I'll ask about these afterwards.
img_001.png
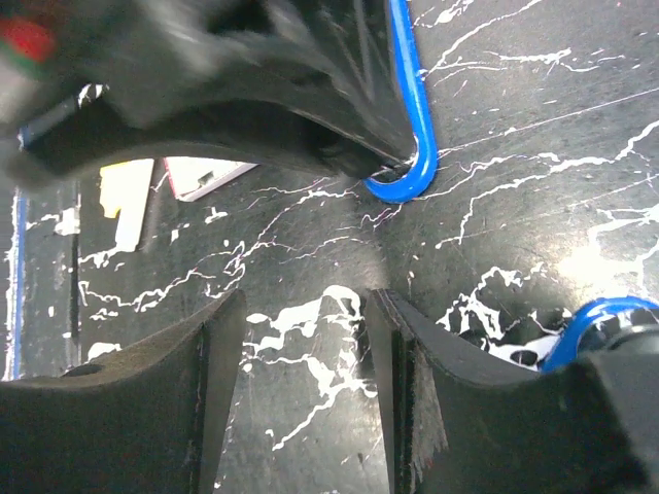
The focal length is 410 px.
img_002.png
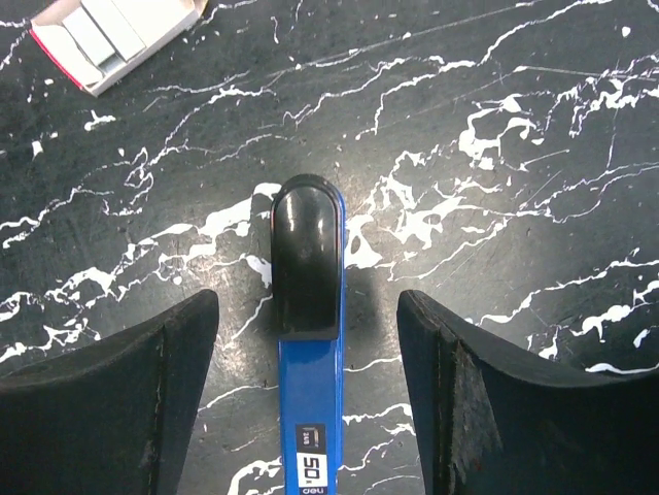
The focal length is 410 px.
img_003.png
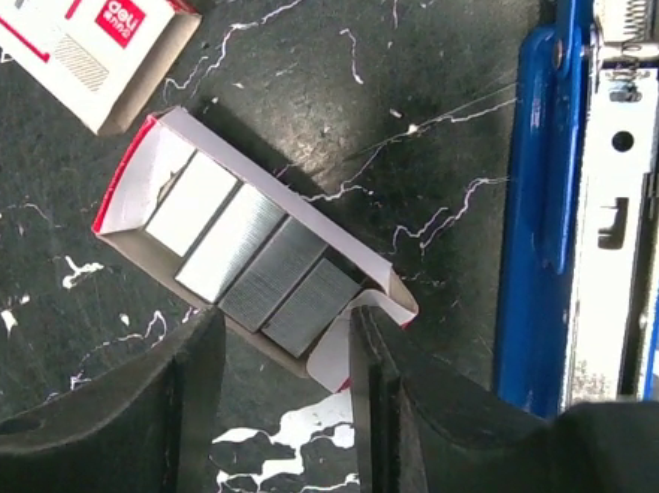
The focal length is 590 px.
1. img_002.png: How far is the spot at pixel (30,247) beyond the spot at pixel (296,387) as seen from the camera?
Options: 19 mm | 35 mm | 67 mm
35 mm
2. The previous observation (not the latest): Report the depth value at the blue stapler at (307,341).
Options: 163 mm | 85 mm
163 mm
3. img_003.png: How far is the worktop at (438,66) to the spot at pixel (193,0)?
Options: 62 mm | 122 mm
62 mm
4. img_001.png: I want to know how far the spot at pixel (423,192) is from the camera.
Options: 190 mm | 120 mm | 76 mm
190 mm
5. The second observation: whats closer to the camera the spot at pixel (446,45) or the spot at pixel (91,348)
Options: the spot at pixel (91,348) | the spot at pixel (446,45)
the spot at pixel (91,348)
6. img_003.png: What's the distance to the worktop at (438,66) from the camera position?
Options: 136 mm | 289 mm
136 mm
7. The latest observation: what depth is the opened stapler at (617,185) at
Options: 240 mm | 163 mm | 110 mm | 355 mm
110 mm
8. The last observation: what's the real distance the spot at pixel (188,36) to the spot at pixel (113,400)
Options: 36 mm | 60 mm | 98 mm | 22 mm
98 mm
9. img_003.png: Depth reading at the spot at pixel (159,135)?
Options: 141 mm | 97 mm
141 mm
